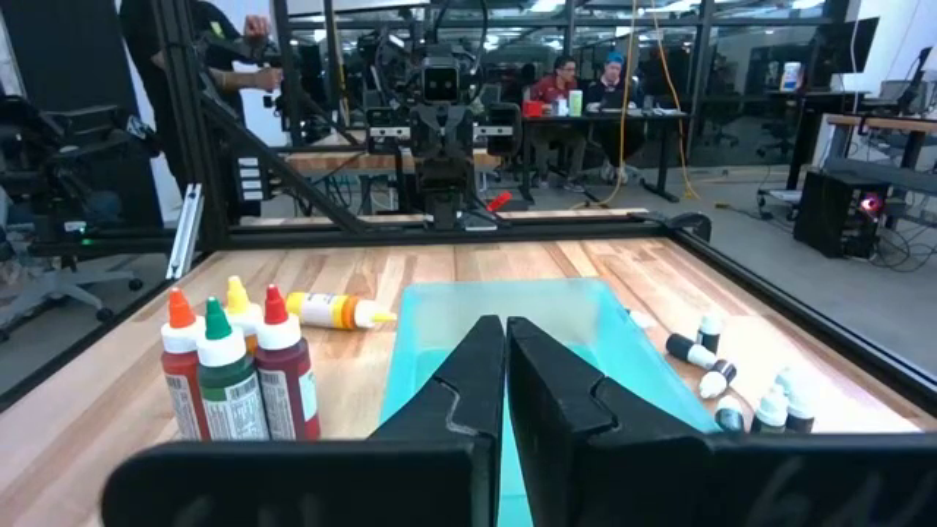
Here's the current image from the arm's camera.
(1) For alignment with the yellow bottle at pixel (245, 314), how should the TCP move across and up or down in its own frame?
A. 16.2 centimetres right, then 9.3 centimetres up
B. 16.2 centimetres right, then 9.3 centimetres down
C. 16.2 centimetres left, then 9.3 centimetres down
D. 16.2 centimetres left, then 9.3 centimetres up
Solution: C.
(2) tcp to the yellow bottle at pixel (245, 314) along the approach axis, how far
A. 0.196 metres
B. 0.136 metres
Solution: A.
